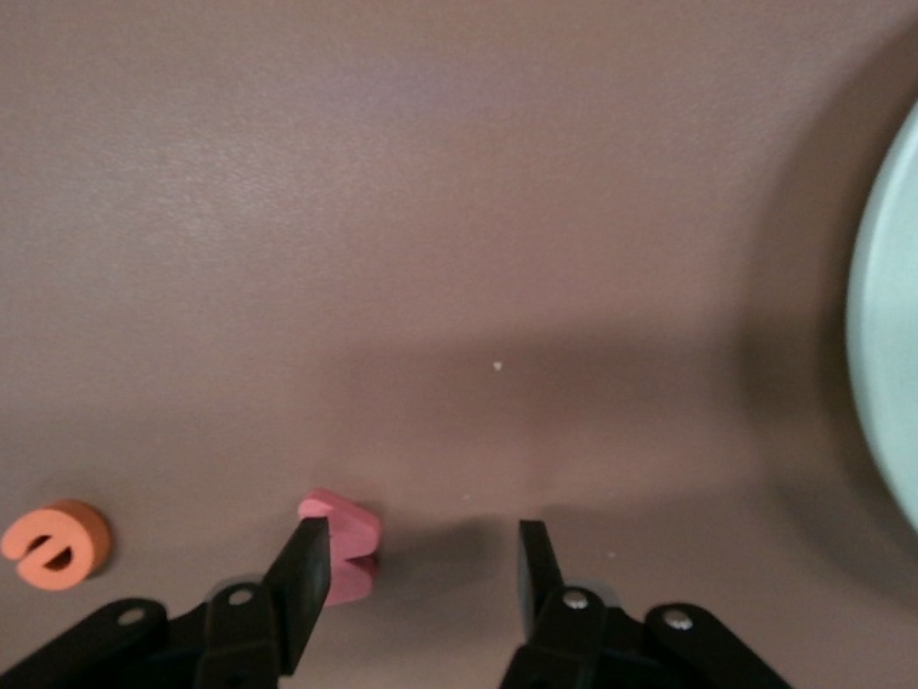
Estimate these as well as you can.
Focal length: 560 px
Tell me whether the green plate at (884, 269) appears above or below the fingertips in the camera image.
above
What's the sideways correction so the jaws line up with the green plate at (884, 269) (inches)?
4.7 in right
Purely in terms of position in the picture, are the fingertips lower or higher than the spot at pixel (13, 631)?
higher
